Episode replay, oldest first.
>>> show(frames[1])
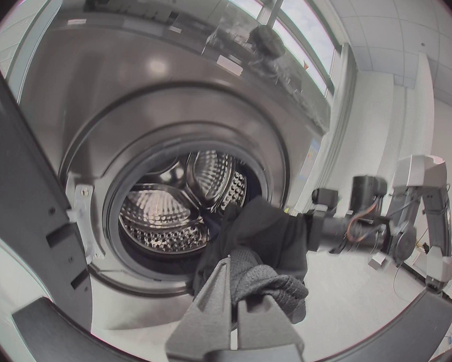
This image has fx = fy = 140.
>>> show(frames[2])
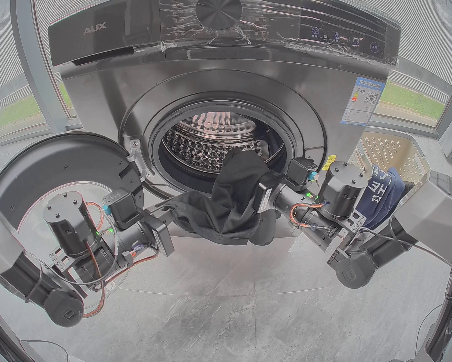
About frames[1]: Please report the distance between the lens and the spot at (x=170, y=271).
About 0.277m

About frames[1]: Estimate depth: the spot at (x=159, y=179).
About 0.458m

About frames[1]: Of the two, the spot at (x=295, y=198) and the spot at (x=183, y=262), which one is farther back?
The spot at (x=295, y=198)

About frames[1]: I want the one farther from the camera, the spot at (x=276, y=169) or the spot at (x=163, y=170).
The spot at (x=163, y=170)

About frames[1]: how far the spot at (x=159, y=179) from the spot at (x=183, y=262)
About 0.282m

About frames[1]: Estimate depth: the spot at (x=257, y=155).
About 0.254m

